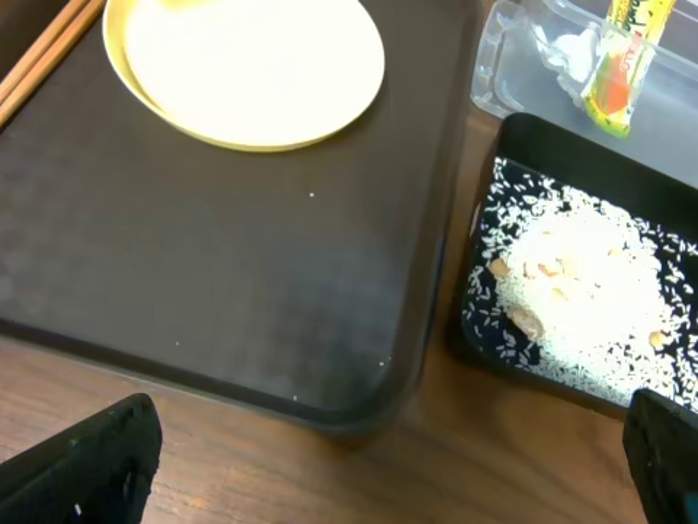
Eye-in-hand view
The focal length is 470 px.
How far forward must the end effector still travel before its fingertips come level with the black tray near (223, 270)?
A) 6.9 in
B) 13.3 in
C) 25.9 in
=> A
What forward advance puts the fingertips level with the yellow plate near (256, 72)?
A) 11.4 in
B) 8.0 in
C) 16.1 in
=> A
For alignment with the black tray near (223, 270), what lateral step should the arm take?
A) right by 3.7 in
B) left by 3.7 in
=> B
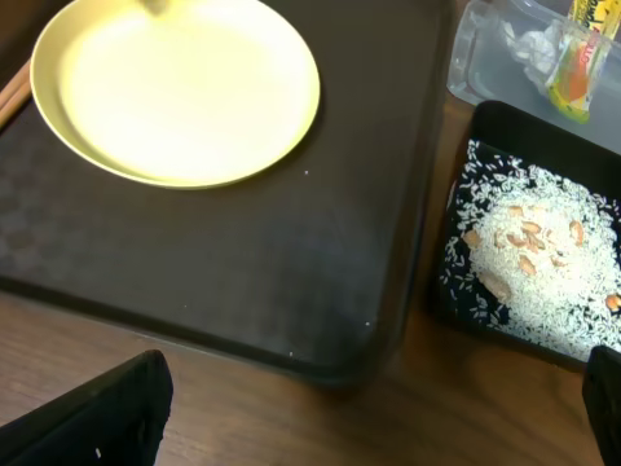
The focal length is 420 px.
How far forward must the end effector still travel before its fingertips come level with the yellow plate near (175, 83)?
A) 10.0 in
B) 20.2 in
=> A
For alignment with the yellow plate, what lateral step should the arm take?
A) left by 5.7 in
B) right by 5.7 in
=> A
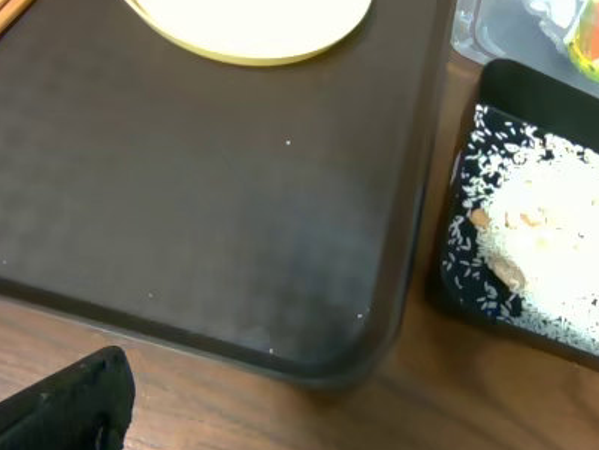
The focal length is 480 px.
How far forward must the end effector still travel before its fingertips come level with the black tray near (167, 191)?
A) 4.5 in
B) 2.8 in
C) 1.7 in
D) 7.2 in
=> D
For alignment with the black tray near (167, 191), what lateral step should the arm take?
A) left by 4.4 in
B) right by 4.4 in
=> A
